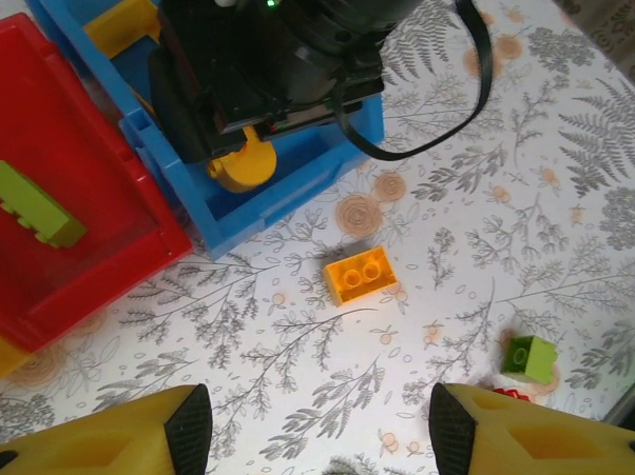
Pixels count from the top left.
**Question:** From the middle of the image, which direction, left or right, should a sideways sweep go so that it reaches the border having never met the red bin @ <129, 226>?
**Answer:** right

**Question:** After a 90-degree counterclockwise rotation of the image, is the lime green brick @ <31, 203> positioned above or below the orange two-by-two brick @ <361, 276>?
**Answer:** below

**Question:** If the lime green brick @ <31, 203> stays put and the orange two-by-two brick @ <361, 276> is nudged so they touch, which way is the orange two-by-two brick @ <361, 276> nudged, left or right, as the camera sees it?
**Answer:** left

